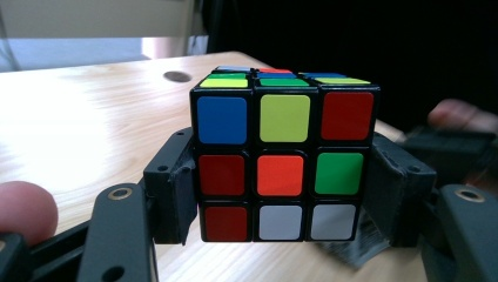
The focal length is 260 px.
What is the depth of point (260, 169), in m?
0.088
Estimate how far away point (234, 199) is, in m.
0.091
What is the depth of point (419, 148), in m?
0.168
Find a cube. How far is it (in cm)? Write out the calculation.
Location: (282, 159)
Edge pixels: (194, 153), (369, 153)
Size in the image = 369 - 194 = 175 px
Real size ≈ 5.9 cm
Depth = focal length × real size / size in the image = 260 × 5.9 / 175 = 8.8 cm
